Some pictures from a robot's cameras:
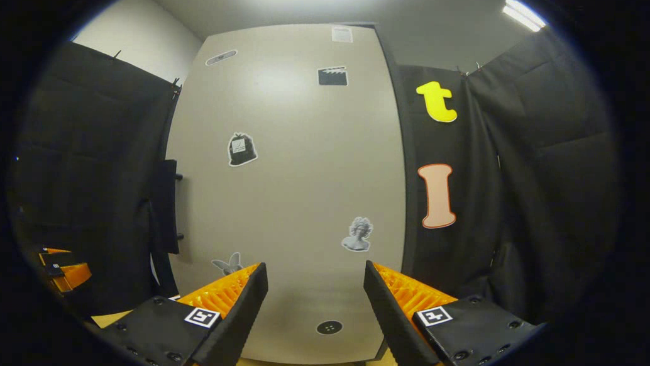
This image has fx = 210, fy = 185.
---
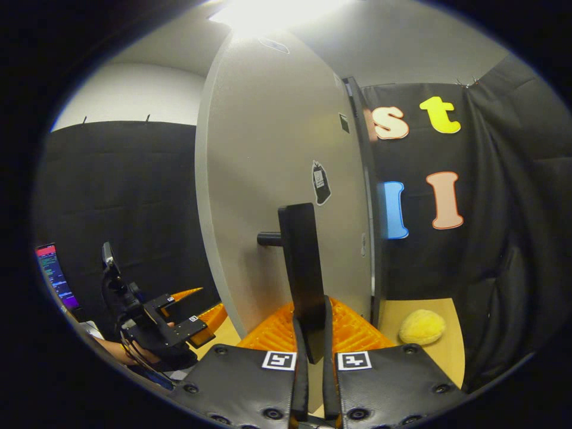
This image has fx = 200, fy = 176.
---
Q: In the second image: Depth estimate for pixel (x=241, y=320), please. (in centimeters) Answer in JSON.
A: {"result_cm": 9.9}
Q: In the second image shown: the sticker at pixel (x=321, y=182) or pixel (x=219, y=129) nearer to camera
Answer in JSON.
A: {"result": "pixel (x=219, y=129)"}
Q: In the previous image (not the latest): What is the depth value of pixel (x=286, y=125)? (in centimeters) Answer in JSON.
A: {"result_cm": 27.2}
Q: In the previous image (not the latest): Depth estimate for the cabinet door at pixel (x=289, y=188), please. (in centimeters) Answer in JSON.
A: {"result_cm": 25.7}
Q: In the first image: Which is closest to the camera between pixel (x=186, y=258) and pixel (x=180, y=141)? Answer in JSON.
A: {"result": "pixel (x=186, y=258)"}
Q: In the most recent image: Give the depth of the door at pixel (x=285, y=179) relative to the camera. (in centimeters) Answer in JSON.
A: {"result_cm": 15.0}
